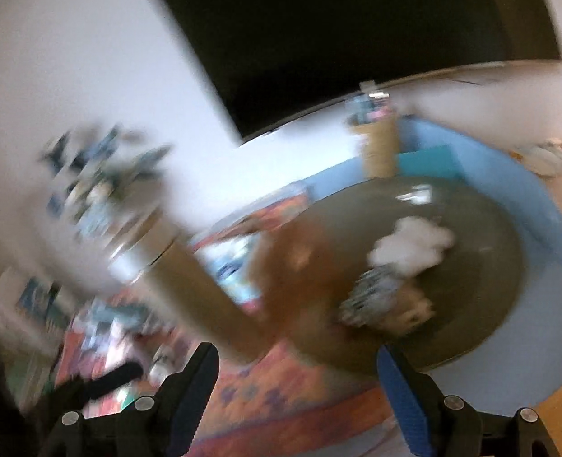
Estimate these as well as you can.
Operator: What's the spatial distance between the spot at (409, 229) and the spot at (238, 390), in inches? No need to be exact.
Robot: 11 in
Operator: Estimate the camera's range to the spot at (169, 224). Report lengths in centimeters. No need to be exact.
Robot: 24 cm
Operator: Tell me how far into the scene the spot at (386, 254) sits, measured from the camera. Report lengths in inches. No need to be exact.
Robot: 13 in
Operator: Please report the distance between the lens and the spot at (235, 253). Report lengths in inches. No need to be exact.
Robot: 16 in
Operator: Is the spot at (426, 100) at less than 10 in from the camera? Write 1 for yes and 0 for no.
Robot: 0
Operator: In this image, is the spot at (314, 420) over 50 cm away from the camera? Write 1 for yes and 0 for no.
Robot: 0
